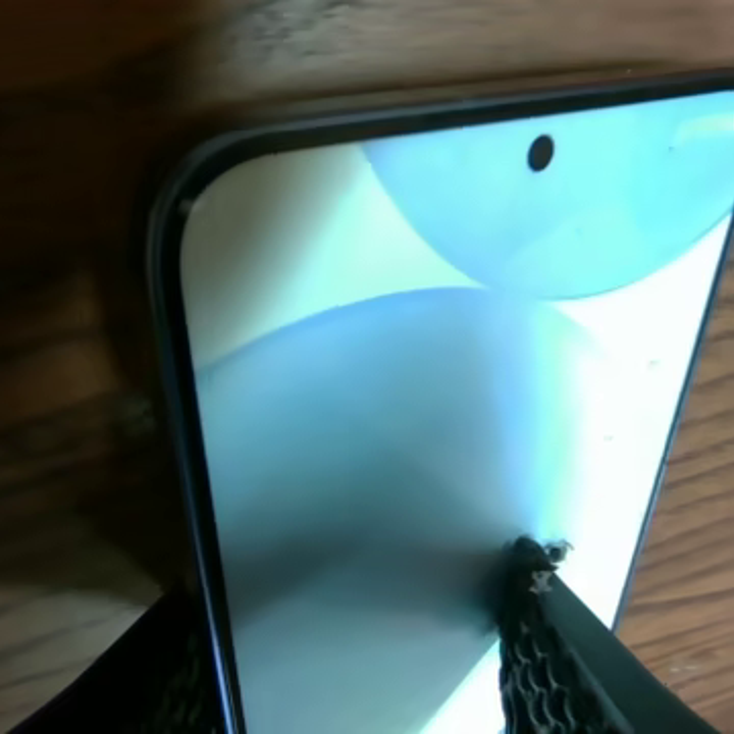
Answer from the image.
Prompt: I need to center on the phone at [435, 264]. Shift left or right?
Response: right

